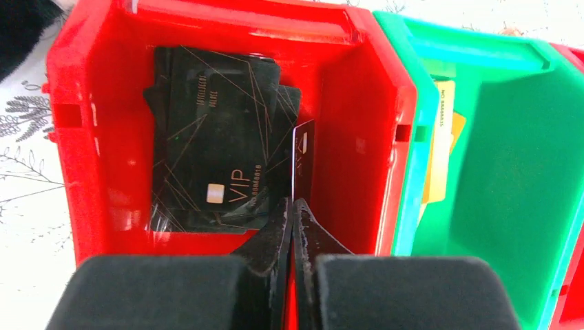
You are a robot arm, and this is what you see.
Which is closer: the spot at column 364, row 235, the spot at column 218, row 171?
The spot at column 364, row 235

I need to know which of the spot at column 292, row 294 and the spot at column 386, row 219 is farther from the camera.
The spot at column 386, row 219

what is distance between the spot at column 357, row 165 and the spot at column 218, row 171
Roughly 2.9 inches

